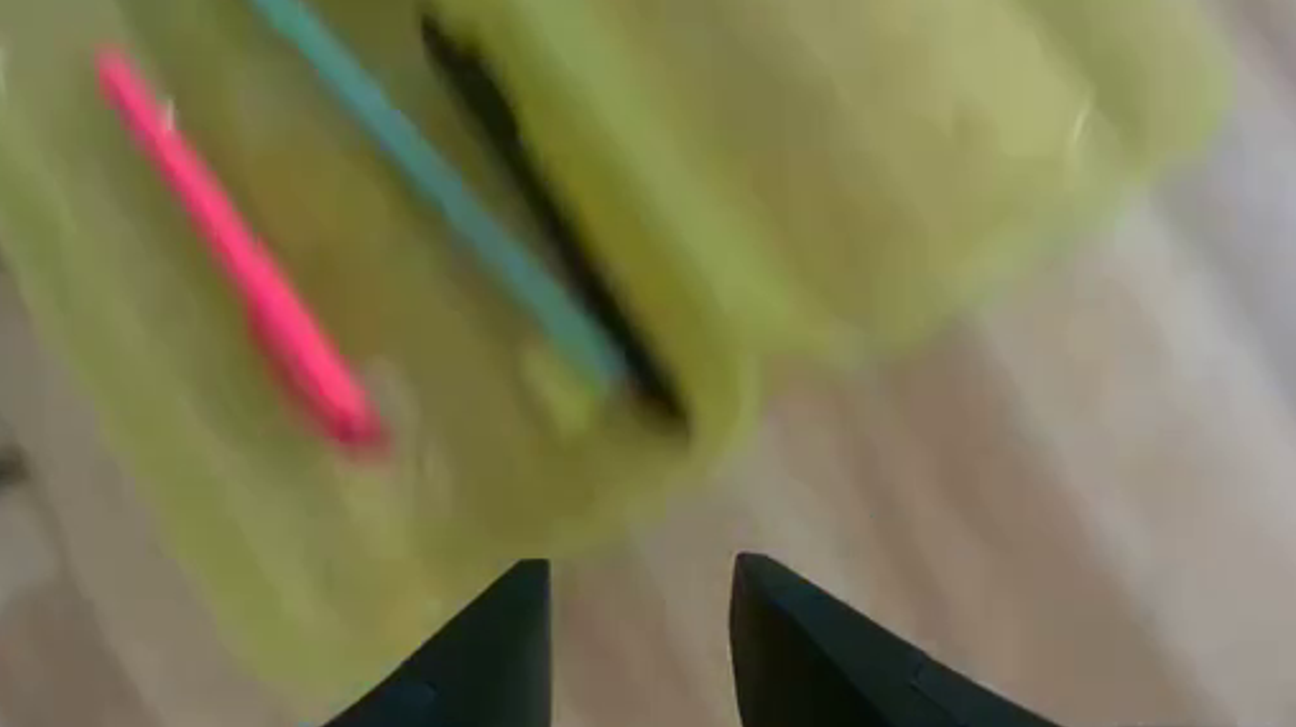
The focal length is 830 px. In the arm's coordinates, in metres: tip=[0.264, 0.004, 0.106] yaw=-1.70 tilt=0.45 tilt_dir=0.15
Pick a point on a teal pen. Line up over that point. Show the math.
Teal pen: at (442, 195)
Going straight down, the gripper lands at: (653, 544)
Offset right in the picture ≈ -0.058 m
Offset up in the picture ≈ 0.097 m
Picture right, in the arm's axes = (cos(yaw), sin(yaw)) = (cos(-1.70), sin(-1.70)) = (-0.129, -0.992)
Picture up, in the arm's axes = (-sin(yaw), cos(yaw)) = (0.992, -0.129)
Move = offset right × picture right + offset up × picture up = -0.058 × (-0.129, -0.992) + 0.097 × (0.992, -0.129) = (0.104, 0.045) m
Target = tip + move = (0.264, 0.004) + (0.104, 0.045) = (0.368, 0.049) m
Length of the move = √(0.104² + 0.045²) = 0.113 m
Lined up before moving (within 0.02 m)? 0.113 ≥ 0.02, so no
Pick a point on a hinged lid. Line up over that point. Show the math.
Hinged lid: at (825, 141)
Going straight down, the gripper lands at: (653, 544)
Offset right in the picture ≈ 0.048 m
Offset up in the picture ≈ 0.110 m
Picture right, in the arm's axes = (cos(yaw), sin(yaw)) = (cos(-1.70), sin(-1.70)) = (-0.129, -0.992)
Picture up, in the arm's axes = (-sin(yaw), cos(yaw)) = (0.992, -0.129)
Move = offset right × picture right + offset up × picture up = 0.048 × (-0.129, -0.992) + 0.110 × (0.992, -0.129) = (0.103, -0.062) m
Target = tip + move = (0.264, 0.004) + (0.103, -0.062) = (0.367, -0.058) m
Length of the move = √(0.103² + (-0.062)²) = 0.120 m
Lined up before moving (within 0.02 m)? 0.120 ≥ 0.02, so no
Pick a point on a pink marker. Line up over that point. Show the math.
Pink marker: at (238, 243)
Going straight down, the gripper lands at: (653, 544)
Offset right in the picture ≈ -0.116 m
Offset up in the picture ≈ 0.085 m
Picture right, in the arm's axes = (cos(yaw), sin(yaw)) = (cos(-1.70), sin(-1.70)) = (-0.129, -0.992)
Picture up, in the arm's axes = (-sin(yaw), cos(yaw)) = (0.992, -0.129)
Move = offset right × picture right + offset up × picture up = -0.116 × (-0.129, -0.992) + 0.085 × (0.992, -0.129) = (0.099, 0.104) m
Target = tip + move = (0.264, 0.004) + (0.099, 0.104) = (0.363, 0.108) m
Length of the move = √(0.099² + 0.104²) = 0.144 m
Lined up before moving (within 0.02 m)? 0.144 ≥ 0.02, so no
